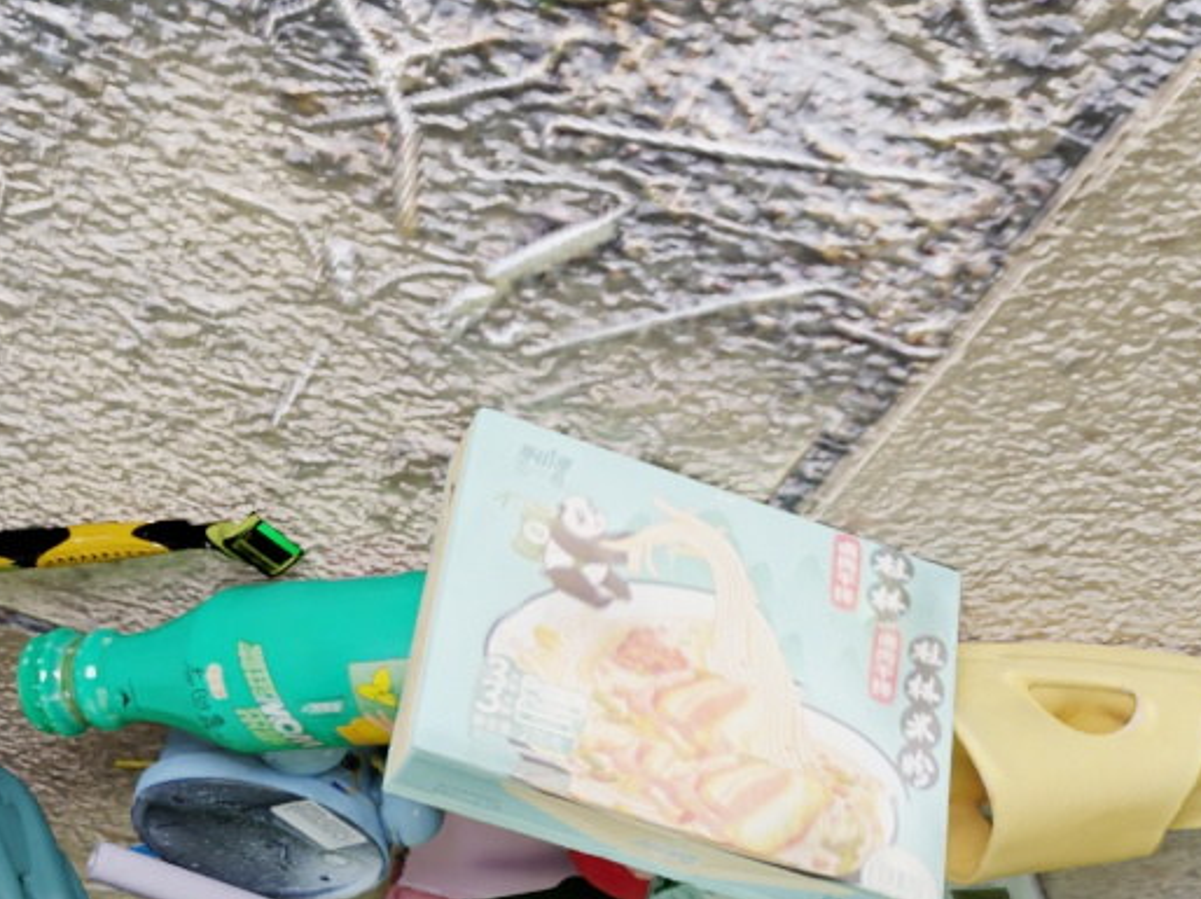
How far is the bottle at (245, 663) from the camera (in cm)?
85.8
